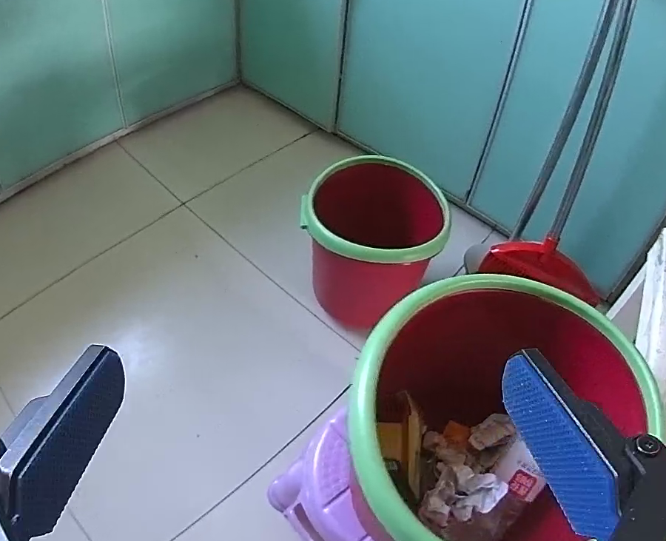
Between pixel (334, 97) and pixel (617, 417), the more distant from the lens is pixel (334, 97).
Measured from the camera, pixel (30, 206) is 100.3cm away.
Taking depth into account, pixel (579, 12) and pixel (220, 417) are 96.4cm apart.
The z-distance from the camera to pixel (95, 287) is 88.7cm.
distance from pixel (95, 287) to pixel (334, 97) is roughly 78.1cm
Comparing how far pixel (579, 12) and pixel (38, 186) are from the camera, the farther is pixel (38, 186).
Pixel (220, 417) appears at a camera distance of 75.4cm.
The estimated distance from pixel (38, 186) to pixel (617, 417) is 133.0cm.
